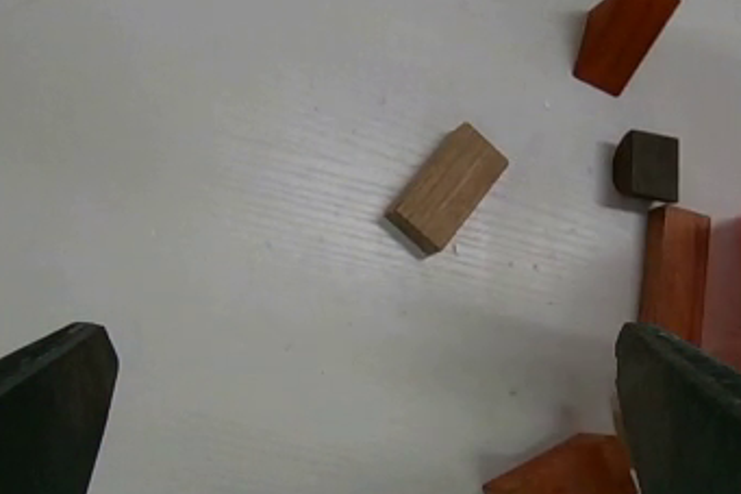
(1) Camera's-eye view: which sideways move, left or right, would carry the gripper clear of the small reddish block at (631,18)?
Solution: left
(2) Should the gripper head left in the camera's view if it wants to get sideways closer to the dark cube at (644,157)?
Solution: no
